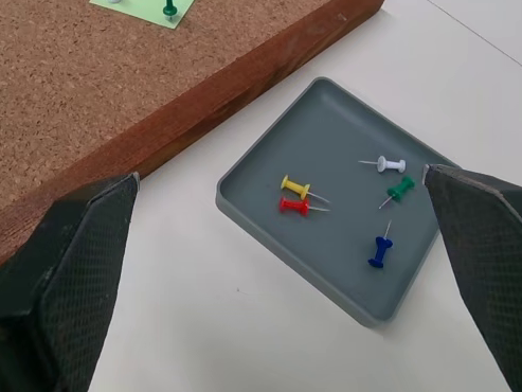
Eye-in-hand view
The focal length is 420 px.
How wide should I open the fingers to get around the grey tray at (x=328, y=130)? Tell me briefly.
Close to 9.3 cm.
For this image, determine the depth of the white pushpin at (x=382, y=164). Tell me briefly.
It's roughly 20.9 cm from the lens.
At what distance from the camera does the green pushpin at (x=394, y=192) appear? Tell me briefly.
Somewhere near 20.3 cm.
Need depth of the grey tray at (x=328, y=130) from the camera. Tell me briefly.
Somewhere near 21.6 cm.
